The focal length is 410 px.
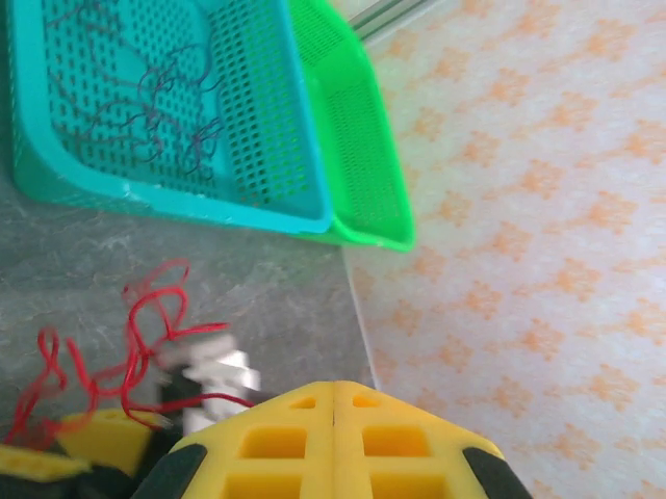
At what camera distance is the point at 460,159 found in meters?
0.618

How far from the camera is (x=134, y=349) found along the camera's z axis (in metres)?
0.305

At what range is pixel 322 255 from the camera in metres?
0.569

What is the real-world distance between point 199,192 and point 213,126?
0.294 feet

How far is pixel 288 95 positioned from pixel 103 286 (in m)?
0.259

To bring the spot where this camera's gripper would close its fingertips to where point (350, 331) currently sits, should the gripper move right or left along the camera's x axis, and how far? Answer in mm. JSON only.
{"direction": "right", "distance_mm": 30}

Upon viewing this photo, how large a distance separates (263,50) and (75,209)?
0.868 feet

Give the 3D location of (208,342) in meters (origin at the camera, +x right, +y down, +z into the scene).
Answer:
(-0.057, 0.044, 0.194)

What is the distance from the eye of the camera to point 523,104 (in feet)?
1.879

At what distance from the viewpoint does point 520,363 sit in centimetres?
57.1

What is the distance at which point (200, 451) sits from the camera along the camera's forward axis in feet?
0.206

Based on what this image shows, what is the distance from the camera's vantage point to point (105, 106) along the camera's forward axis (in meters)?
0.338

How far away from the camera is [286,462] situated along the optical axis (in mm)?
60

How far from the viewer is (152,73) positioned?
0.394 m

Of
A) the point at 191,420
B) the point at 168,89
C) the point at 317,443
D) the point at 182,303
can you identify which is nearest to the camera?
the point at 317,443

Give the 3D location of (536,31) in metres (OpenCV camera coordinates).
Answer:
(0.291, -0.306, 0.565)

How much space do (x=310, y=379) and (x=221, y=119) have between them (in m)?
0.310

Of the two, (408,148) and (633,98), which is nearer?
(633,98)

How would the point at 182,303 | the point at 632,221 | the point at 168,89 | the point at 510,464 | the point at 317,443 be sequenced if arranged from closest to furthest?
the point at 317,443 < the point at 182,303 < the point at 168,89 < the point at 632,221 < the point at 510,464

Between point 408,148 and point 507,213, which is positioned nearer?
point 507,213

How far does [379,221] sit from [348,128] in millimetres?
173

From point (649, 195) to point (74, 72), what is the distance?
62.8 cm

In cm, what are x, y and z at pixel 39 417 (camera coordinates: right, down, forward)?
(-17.4, 10.1, 24.5)

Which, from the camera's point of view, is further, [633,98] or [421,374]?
[421,374]

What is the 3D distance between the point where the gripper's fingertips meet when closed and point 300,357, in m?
0.384

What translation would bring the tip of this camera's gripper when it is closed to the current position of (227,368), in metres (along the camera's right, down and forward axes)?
(-0.051, 0.024, 0.108)

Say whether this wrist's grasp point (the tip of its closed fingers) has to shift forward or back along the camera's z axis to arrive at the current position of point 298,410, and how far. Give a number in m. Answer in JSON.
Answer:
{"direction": "back", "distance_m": 0.017}
